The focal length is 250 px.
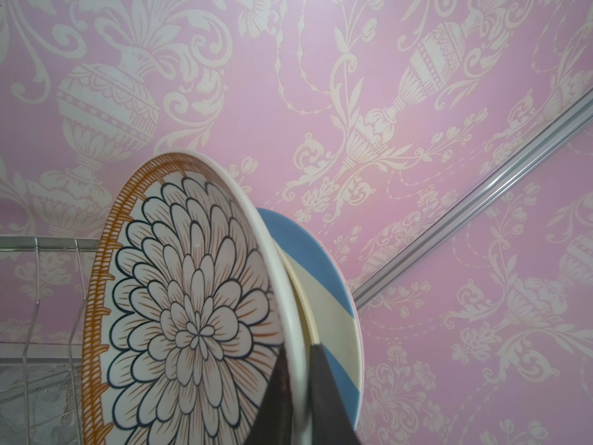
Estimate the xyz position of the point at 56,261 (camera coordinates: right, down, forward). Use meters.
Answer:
(-0.318, 0.049, 0.336)

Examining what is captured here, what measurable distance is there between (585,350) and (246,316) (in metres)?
0.563

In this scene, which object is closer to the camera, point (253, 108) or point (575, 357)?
point (253, 108)

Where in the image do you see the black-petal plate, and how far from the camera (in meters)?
[188,320], 0.163 meters

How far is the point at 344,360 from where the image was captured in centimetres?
15.9

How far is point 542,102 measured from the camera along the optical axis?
17.08 inches

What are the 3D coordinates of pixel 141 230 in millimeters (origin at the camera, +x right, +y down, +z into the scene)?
(-108, 5, 176)

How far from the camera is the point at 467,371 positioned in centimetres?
48.2

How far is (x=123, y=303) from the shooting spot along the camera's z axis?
19.0 centimetres

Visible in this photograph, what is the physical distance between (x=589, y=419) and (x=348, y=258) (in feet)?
1.373

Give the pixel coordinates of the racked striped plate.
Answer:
(326, 308)

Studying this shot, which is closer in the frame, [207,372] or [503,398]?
[207,372]

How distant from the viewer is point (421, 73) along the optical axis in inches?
13.01

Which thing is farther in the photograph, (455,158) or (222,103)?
(455,158)

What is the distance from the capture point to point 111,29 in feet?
0.708

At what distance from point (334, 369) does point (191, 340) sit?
0.301 feet

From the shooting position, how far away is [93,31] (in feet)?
0.701

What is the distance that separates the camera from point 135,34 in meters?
0.222

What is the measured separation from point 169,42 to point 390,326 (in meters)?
0.647
